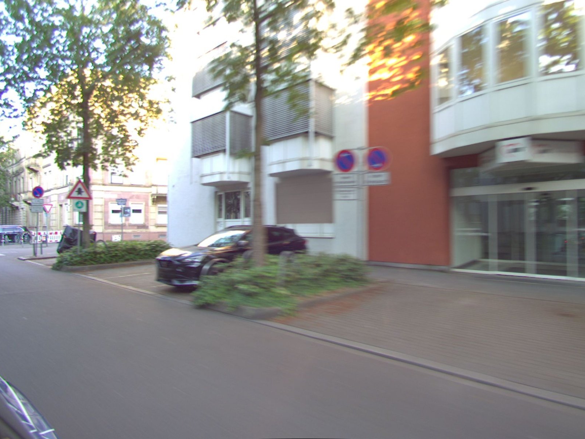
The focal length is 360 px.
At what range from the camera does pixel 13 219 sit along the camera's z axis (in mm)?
49838

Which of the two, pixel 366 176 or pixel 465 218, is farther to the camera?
pixel 465 218

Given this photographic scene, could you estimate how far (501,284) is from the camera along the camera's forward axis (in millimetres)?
8252

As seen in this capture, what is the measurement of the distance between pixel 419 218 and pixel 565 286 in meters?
4.12

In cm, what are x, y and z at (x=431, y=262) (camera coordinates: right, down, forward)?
(419, 126, 1084)

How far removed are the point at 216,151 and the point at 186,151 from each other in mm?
2773

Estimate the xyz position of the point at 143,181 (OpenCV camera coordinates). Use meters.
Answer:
(-13.97, -3.49, 34.86)

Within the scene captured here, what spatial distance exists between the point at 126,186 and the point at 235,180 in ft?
73.6

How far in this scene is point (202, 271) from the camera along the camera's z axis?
8138mm

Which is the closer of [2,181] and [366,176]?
[366,176]

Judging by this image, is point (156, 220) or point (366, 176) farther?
point (156, 220)

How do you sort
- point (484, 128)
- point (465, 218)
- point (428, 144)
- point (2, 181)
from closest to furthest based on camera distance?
point (484, 128) < point (428, 144) < point (465, 218) < point (2, 181)

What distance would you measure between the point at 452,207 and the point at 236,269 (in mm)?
6850

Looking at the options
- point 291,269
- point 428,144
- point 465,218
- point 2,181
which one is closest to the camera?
point 291,269

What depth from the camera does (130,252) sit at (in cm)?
1465

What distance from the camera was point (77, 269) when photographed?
42.4 feet

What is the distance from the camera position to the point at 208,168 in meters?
16.6

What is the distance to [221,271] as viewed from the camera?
27.8ft

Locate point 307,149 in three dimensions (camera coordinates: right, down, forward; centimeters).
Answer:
(54, -237, 1266)

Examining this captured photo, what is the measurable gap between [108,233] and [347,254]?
27901 millimetres

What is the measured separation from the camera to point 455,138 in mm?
9331

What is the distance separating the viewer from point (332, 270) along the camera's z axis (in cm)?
791

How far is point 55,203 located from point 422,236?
37.3m
